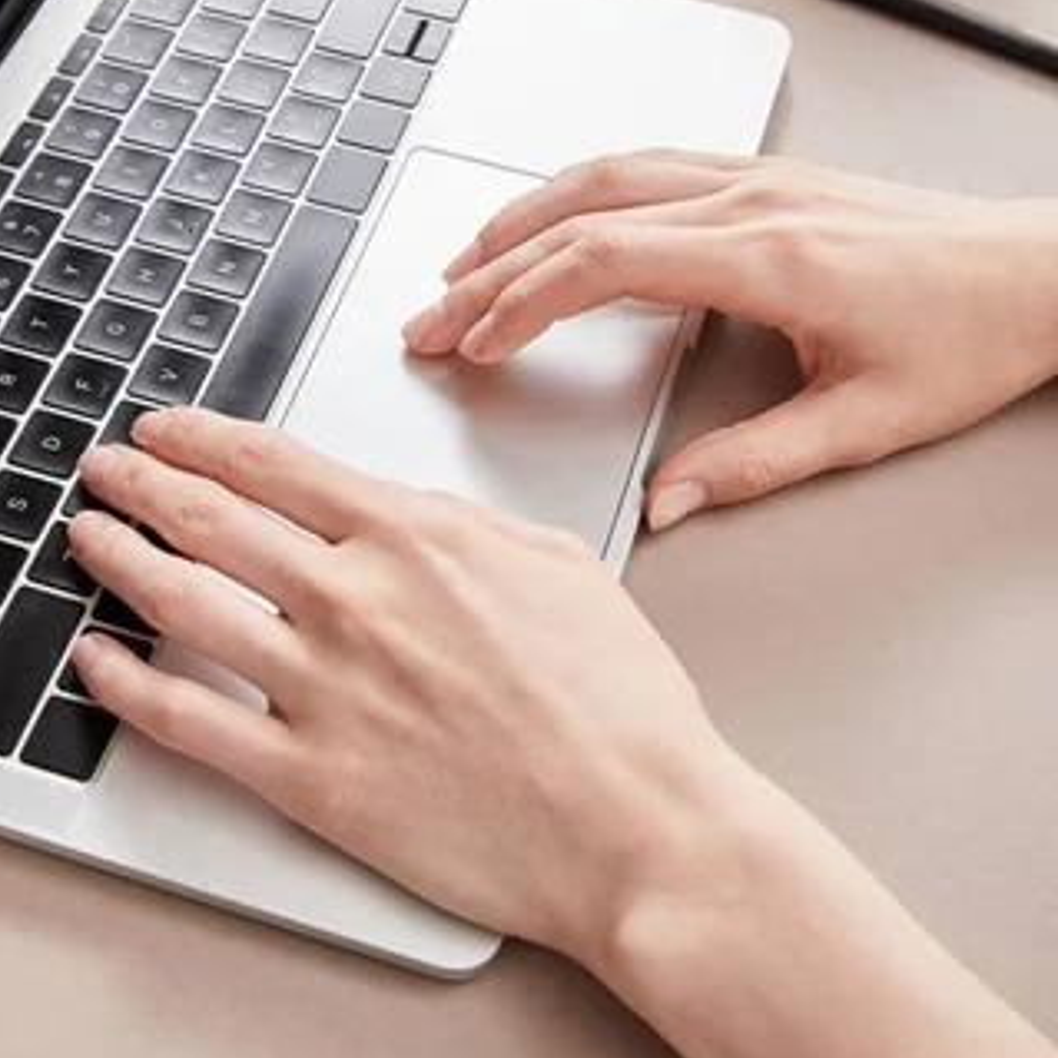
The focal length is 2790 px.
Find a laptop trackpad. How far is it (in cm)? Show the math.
Location: (465, 406)
Edges: (349, 276), (628, 485)
Apparent size = √((628 − 349)² + (485 − 276)²) = 349 px
True size ≈ 9.5 cm
Depth = focal length × true size ÷ apparent size = 2790 × 9.5 ÷ 349 = 75.9 cm
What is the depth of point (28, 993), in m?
0.663
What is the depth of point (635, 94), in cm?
83.5
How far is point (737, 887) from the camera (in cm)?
65.1
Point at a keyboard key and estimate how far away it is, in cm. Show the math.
Location: (280, 313)
Edges: (227, 412), (333, 213)
Apparent size = √((333 − 227)² + (412 − 213)²) = 225 px
True size ≈ 6.3 cm
Depth = focal length × true size ÷ apparent size = 2790 × 6.3 ÷ 225 = 78.1 cm
